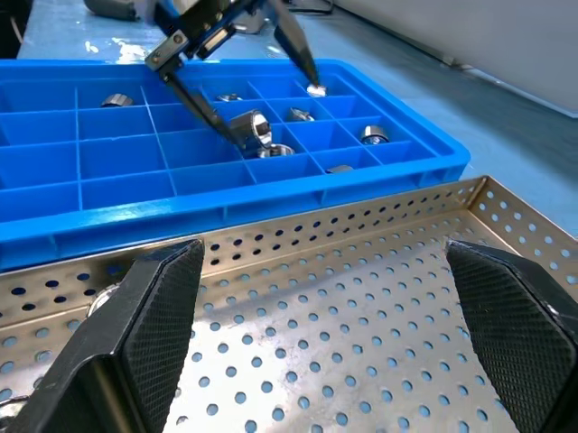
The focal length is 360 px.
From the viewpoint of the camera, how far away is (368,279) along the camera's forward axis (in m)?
0.257

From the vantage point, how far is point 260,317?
22.1cm

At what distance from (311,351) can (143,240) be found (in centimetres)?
11.7

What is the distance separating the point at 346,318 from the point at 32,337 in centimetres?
18.1

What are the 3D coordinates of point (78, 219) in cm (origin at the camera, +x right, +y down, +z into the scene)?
(-10.6, 0.1, 18.2)

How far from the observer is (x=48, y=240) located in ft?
0.588

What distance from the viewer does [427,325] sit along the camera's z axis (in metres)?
0.235

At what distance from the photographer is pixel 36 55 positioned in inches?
18.70

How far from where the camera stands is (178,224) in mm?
208

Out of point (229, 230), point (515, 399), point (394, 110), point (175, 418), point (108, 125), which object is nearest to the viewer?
point (515, 399)

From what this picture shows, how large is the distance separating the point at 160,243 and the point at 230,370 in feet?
0.268

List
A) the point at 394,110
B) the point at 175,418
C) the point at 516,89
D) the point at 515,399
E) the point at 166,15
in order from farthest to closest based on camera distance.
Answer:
the point at 516,89 → the point at 394,110 → the point at 166,15 → the point at 175,418 → the point at 515,399

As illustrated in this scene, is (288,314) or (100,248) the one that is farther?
(288,314)

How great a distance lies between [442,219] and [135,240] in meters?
0.263

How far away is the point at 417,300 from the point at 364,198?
8.3cm

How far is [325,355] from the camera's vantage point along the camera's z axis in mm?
208

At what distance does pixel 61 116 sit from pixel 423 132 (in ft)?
1.061

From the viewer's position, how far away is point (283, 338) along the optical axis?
0.213 meters

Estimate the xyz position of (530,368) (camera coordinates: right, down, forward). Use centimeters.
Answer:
(4.7, 2.8, 6.6)

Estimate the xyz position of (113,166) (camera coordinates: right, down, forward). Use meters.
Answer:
(-0.136, -0.041, 0.283)

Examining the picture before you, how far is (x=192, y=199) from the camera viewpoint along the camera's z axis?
0.675 feet

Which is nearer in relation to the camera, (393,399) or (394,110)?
(393,399)

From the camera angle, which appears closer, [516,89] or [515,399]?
[515,399]
